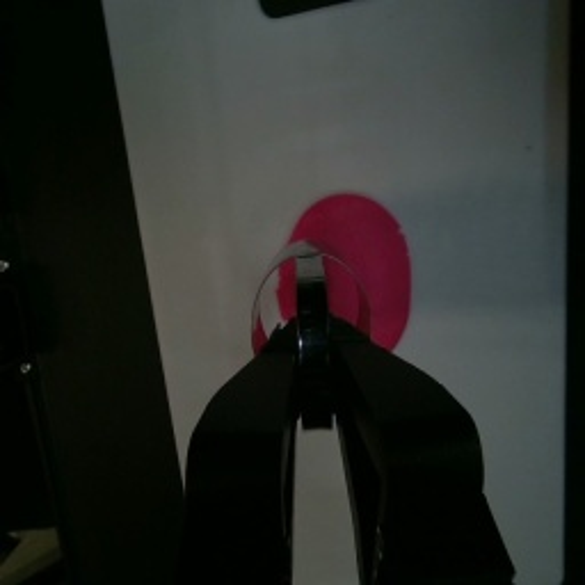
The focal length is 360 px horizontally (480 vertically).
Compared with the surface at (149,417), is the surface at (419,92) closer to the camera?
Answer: yes
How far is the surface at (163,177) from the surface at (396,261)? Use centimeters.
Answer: 15.3 cm
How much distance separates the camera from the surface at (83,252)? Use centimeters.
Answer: 23.9 cm
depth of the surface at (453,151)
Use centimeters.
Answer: 21.5 cm
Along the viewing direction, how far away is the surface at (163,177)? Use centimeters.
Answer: 22.7 cm
